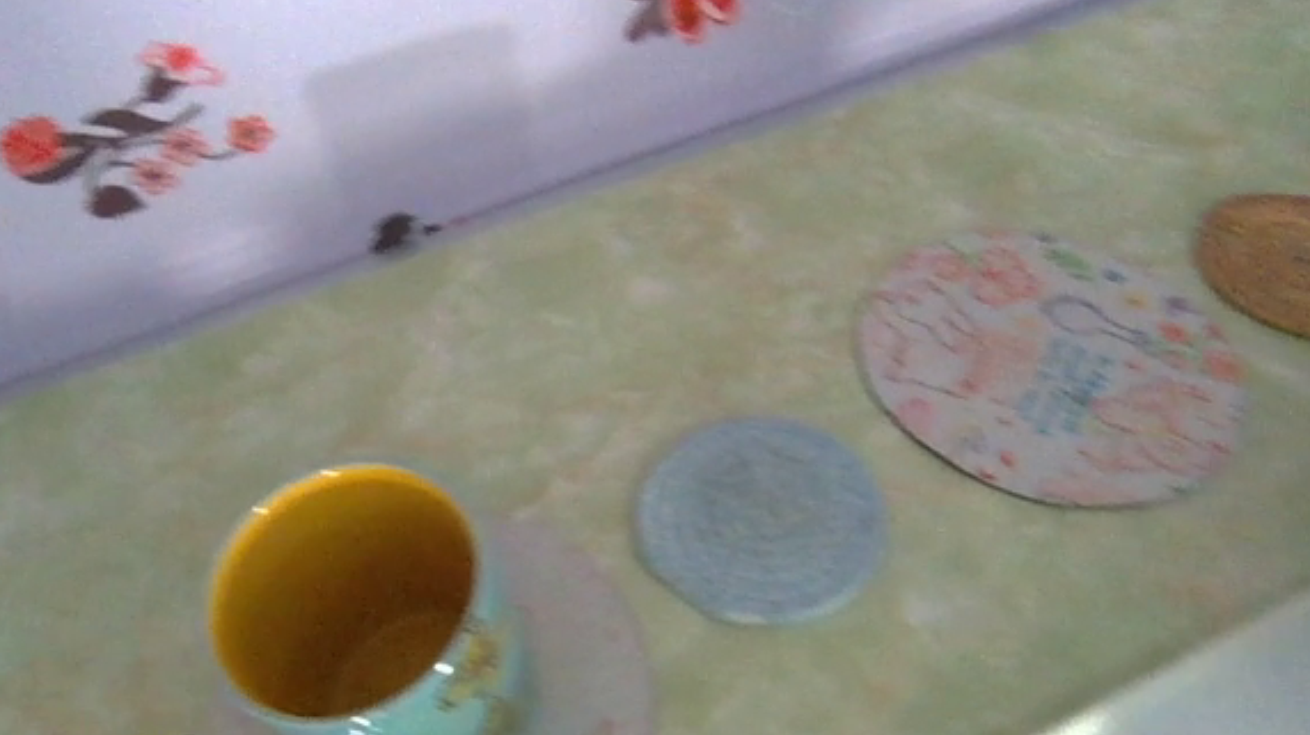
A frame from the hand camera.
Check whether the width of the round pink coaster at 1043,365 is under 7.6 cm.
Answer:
No
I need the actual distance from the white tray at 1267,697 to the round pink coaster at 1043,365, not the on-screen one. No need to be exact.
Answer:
About 17 cm
